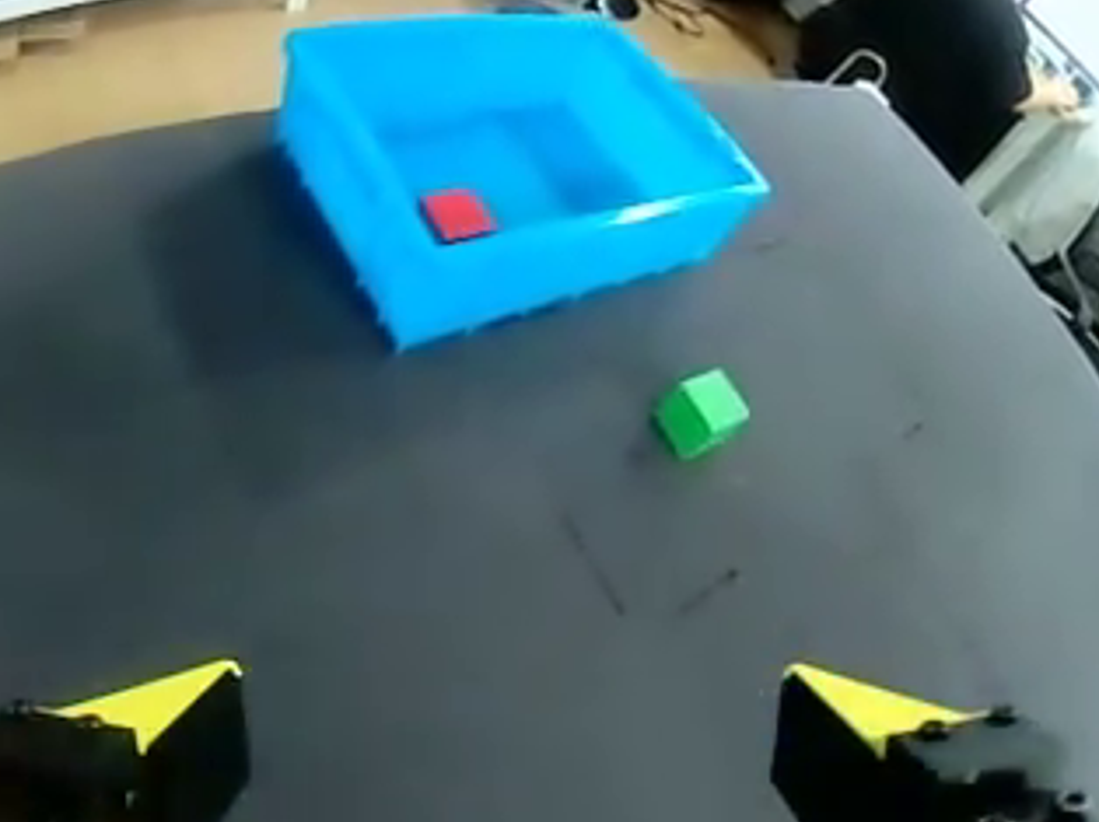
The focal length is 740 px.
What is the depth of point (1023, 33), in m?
1.312
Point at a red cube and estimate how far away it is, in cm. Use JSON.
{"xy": [460, 215], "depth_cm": 34.6}
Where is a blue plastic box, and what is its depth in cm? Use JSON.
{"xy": [533, 281], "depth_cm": 34.2}
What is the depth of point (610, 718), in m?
0.276
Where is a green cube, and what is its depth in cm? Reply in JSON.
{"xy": [698, 407], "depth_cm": 33.9}
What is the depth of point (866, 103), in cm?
71.8
